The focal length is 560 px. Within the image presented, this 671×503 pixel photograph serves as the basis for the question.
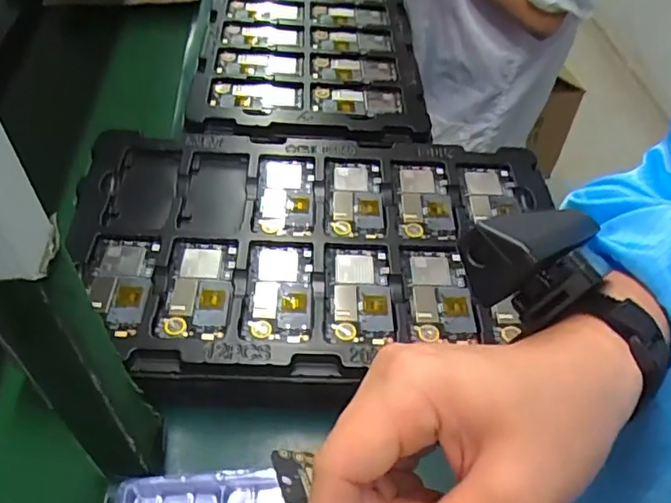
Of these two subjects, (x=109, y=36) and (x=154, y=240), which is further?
(x=109, y=36)

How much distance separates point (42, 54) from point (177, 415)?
86.9cm

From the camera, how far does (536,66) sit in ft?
3.00

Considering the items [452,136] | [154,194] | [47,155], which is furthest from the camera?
[47,155]

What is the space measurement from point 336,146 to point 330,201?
0.10m

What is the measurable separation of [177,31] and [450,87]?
50.8cm

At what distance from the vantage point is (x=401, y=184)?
713mm

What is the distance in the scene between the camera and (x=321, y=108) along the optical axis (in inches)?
30.92

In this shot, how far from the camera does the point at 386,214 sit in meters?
0.68

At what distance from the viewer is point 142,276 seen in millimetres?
591

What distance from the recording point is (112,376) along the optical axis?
1.372 feet

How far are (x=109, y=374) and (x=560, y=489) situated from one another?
1.103 ft

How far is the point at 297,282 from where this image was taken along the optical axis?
602mm

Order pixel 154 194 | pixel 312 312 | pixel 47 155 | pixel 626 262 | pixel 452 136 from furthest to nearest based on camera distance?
pixel 47 155 > pixel 452 136 > pixel 154 194 > pixel 312 312 > pixel 626 262

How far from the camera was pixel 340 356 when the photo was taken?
1.764 ft

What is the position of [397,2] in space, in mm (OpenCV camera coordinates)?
(110, -443, 1005)

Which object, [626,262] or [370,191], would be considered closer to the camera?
[626,262]

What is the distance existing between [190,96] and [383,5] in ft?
1.46

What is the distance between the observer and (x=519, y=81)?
917 mm

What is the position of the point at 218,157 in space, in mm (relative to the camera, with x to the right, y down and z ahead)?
(-149, -119, 712)

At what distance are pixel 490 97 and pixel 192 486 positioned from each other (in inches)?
30.03

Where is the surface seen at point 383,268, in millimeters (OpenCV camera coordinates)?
(53, 19, 623)

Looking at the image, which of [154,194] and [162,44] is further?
[162,44]
